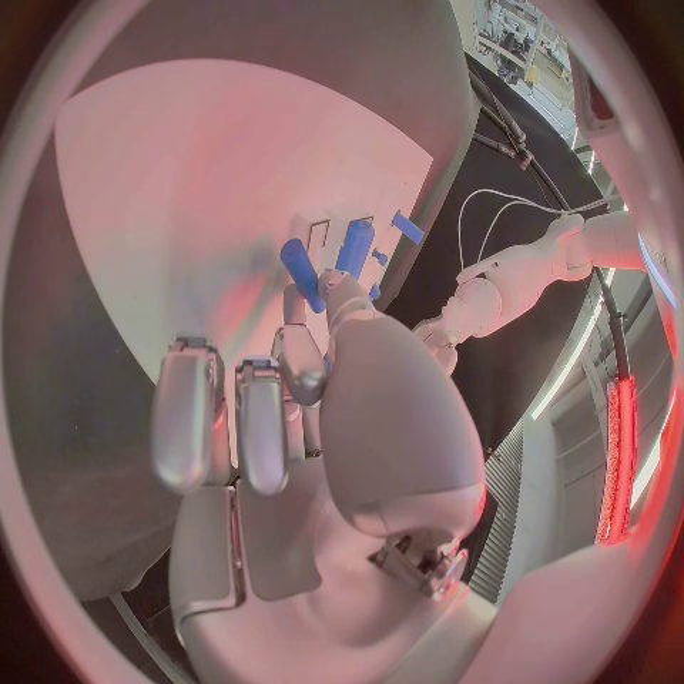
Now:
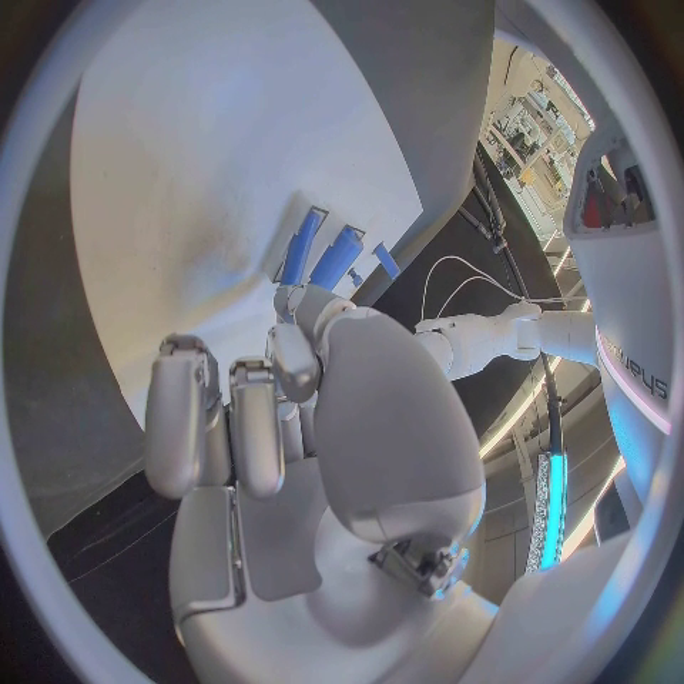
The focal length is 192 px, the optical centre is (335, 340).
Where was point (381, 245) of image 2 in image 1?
[398, 214]
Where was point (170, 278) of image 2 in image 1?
[211, 338]
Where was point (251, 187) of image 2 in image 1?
[251, 237]
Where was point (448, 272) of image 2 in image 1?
[479, 208]
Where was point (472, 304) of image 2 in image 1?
[511, 234]
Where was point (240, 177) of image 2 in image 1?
[238, 236]
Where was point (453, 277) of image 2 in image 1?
[486, 211]
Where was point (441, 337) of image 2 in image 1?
[485, 281]
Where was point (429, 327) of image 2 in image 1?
[471, 274]
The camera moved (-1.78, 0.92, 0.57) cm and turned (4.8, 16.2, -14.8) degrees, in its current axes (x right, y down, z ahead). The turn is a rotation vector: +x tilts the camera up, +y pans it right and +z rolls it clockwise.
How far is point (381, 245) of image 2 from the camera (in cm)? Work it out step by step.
Same point in image 1: (398, 214)
Lens distortion: too large to triangulate
Depth ~ 24.6 cm
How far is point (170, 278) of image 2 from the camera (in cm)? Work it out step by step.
Same point in image 1: (211, 338)
Lens distortion: too large to triangulate
Depth ~ 7.8 cm
